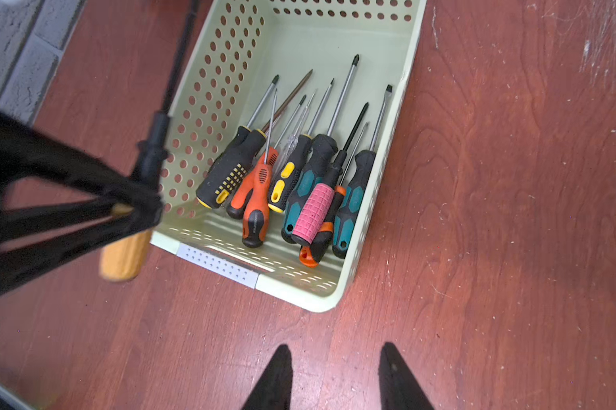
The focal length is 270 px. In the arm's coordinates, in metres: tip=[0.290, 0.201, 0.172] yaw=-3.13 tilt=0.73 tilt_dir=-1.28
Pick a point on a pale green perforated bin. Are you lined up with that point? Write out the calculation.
Pale green perforated bin: pixel (308, 299)
Where the gripper would land if it went straight down: (384, 310)
Error right in the picture ≈ -0.046 m
Error up in the picture ≈ 0.014 m
Picture right, in the arm's axes = (cos(yaw), sin(yaw)) = (cos(-3.13), sin(-3.13)) = (-1.000, -0.012)
Picture up, in the arm's axes = (-sin(yaw), cos(yaw)) = (0.012, -1.000)
Move = error right × picture right + error up × picture up = -0.046 × (-1.000, -0.012) + 0.014 × (0.012, -1.000) = (0.046, -0.013) m
New position = tip + move = (0.290, 0.201) + (0.046, -0.013) = (0.336, 0.188) m
Length of the move = √(0.046² + (-0.013)²) = 0.048 m
Lined up (within 0.02 m)? 0.048 ≥ 0.02, so no
